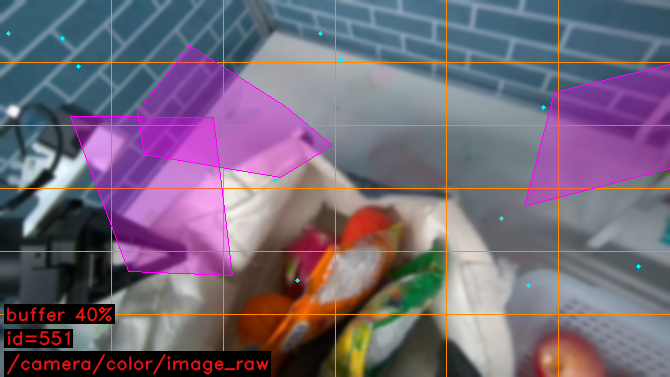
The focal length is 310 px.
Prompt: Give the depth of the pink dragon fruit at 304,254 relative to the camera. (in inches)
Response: 15.3 inches

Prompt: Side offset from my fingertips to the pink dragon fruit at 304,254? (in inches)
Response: 1.7 inches left

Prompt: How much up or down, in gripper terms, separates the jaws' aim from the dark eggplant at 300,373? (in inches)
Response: 8.6 inches down

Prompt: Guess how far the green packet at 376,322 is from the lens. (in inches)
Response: 9.8 inches

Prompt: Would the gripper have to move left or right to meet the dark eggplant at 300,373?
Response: Left

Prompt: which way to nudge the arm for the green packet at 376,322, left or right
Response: Right

